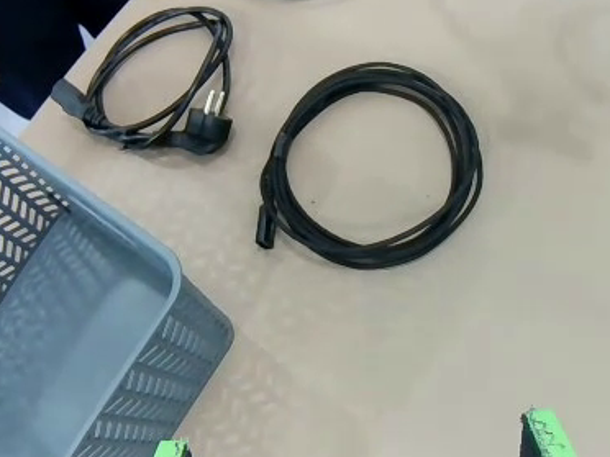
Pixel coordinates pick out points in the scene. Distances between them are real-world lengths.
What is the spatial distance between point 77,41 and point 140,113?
44.5cm

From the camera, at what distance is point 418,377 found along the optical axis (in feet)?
1.28

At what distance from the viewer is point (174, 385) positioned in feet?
1.20

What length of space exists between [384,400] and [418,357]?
38mm

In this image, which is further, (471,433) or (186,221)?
(186,221)

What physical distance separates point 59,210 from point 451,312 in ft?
1.10

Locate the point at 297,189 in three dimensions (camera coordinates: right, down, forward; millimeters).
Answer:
(-6, -31, 459)

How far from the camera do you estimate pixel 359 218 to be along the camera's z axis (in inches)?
17.34

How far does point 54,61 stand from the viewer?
832 millimetres

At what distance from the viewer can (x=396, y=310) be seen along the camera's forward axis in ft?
1.34

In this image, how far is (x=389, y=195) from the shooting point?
44.3 cm

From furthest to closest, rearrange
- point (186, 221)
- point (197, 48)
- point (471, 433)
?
point (197, 48), point (186, 221), point (471, 433)

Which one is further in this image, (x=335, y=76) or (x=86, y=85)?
(x=86, y=85)

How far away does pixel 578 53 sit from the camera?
46.3 cm

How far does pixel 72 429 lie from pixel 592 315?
15.79 inches

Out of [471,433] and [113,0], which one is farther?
[113,0]

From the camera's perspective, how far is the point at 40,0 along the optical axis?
74.0 centimetres

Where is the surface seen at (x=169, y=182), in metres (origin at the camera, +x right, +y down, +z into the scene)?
(-0.113, -0.039, 0.485)

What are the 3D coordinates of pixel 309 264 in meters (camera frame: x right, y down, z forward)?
(0.003, 0.026, 0.434)

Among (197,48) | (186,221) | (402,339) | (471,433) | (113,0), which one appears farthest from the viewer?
(113,0)

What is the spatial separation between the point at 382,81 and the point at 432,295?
0.593 feet

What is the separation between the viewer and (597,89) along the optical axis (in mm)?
447

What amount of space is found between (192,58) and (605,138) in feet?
1.21
